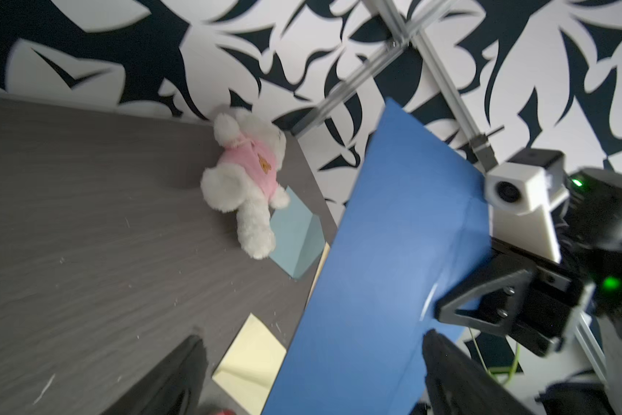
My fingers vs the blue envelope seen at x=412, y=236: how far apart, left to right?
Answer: 0.070 meters right
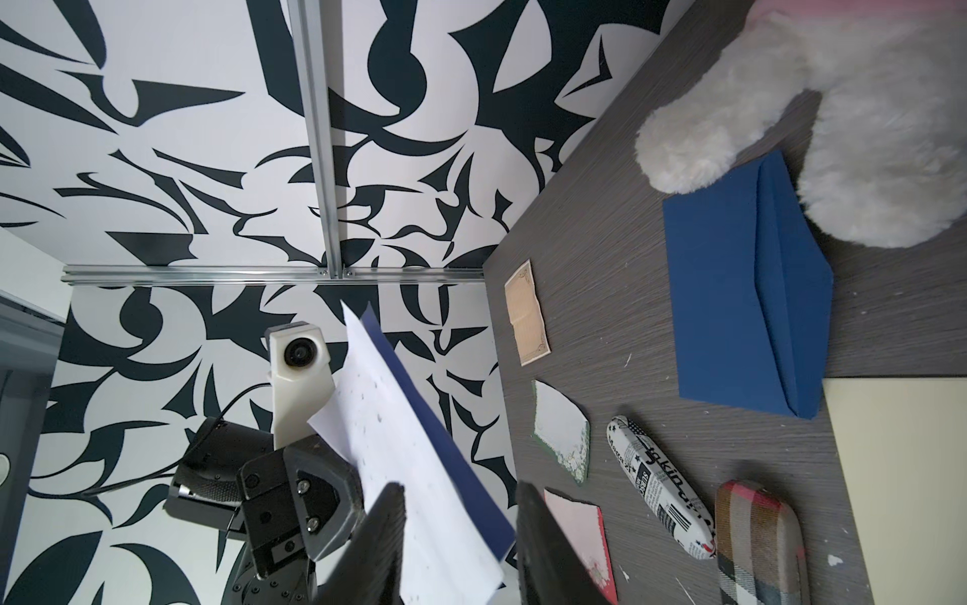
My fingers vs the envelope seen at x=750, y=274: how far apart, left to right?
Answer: 0.270 meters right
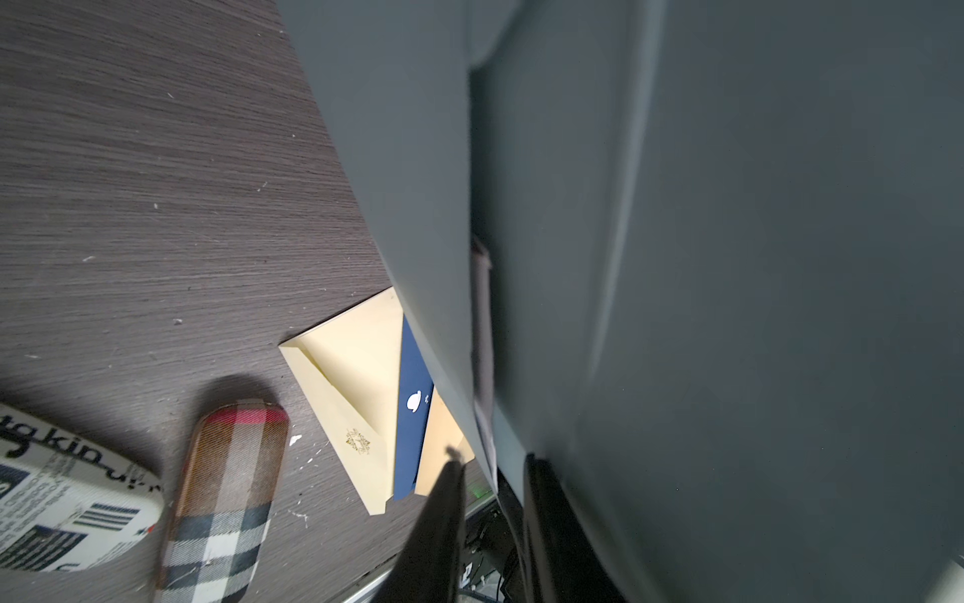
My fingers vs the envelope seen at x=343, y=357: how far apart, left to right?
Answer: 0.135 meters left
